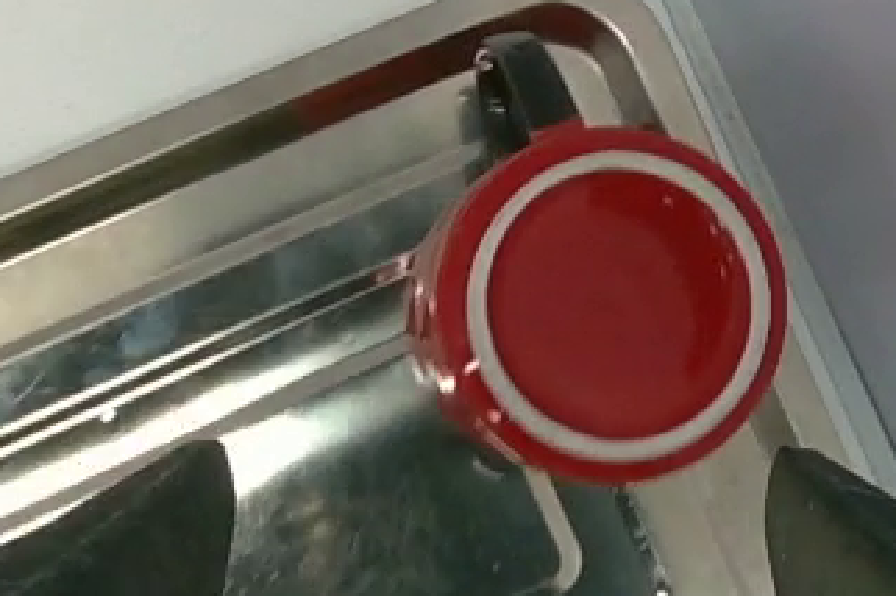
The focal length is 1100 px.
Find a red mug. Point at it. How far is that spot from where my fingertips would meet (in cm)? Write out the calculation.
Where the fingertips would meet: pixel (498, 466), depth ~ 14.9 cm
Red mug: pixel (596, 291), depth ~ 24.6 cm
Ahead = object depth - fingertip depth = 24.6 - 14.9 = 9.7 cm
Right of the fingertips ~ 2.0 cm
Down from the fingertips ~ -2.7 cm
Straight-line distance = sqrt(ahead**2 + right**2 + down**2) = sqrt(9.7**2 + 2.0**2 + (-2.7)**2) = 10.3 cm
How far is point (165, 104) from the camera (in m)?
0.32
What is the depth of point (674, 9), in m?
0.35
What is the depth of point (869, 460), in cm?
35.7
